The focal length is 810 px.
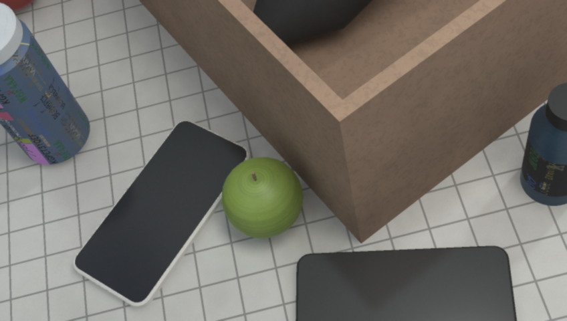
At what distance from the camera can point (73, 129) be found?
66.0cm

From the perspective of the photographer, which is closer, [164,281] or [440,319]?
[440,319]

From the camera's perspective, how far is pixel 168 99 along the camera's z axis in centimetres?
69.9

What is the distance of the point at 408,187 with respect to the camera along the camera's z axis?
1.921ft

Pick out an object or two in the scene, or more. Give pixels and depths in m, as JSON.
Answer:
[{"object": "phone", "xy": [160, 214], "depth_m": 0.633}]

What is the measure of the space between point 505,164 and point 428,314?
0.14 m

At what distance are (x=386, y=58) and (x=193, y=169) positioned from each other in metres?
0.19

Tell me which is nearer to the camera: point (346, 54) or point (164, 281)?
point (164, 281)

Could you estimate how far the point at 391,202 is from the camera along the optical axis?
0.58 meters

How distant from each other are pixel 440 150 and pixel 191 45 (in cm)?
23.7

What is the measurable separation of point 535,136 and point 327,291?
0.18m

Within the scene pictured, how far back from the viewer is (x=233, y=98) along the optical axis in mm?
673

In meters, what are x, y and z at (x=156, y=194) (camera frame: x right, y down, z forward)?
(-0.101, 0.027, 0.643)

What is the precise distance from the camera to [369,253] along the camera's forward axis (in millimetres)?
589

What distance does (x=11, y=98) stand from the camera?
594 millimetres

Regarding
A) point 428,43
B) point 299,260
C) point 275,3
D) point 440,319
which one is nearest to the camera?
point 428,43

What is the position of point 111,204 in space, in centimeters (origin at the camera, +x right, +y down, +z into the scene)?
(-14.0, 3.6, 65.4)

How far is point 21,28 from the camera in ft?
1.90
